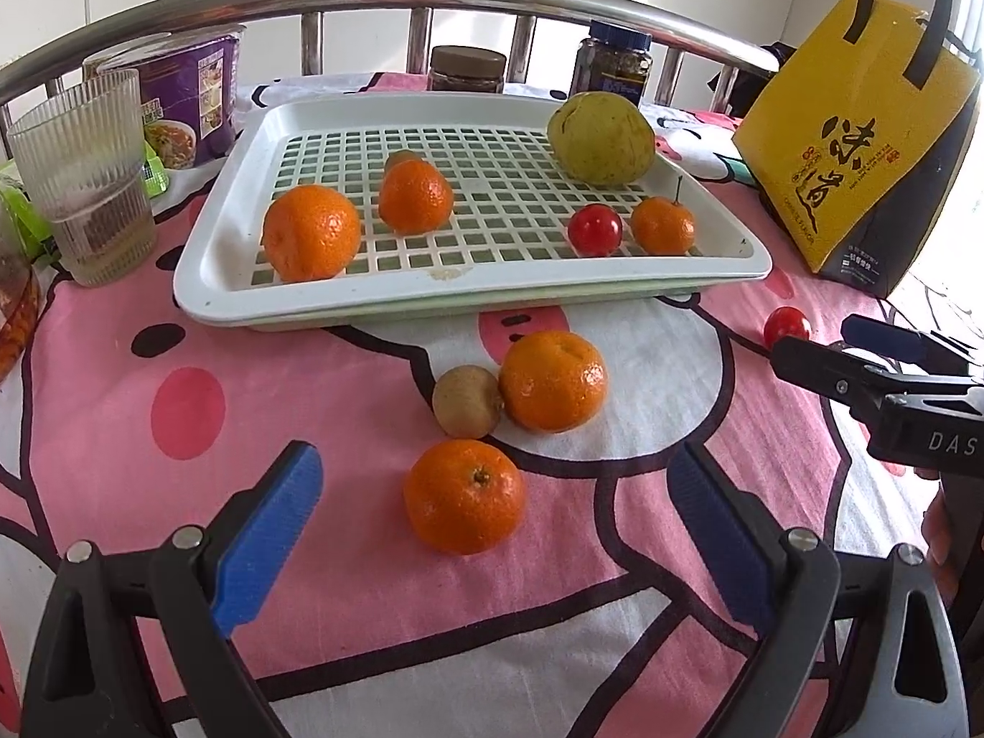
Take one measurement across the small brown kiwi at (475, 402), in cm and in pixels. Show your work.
Actual size ≈ 2.5 cm
Edge pixels: (431, 402), (502, 402)
Size in the image = 502 − 431 = 71 px
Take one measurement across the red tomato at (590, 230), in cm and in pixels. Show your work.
Actual size ≈ 3.0 cm
Edge pixels: (566, 230), (622, 230)
Size in the image = 622 − 566 = 56 px
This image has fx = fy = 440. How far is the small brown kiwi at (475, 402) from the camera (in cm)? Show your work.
Distance from the camera = focal length × actual size / size in the image = 440 × 2.5 / 71 = 15.5 cm
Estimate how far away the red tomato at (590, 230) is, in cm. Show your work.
Distance from the camera = focal length × actual size / size in the image = 440 × 3.0 / 56 = 23.6 cm
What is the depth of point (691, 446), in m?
0.102
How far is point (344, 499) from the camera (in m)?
0.135
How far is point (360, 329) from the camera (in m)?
0.190
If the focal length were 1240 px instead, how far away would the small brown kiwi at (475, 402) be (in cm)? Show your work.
Distance from the camera = focal length × actual size / size in the image = 1240 × 2.5 / 71 = 43.7 cm
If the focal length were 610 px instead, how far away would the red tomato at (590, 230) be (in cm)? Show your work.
Distance from the camera = focal length × actual size / size in the image = 610 × 3.0 / 56 = 32.7 cm
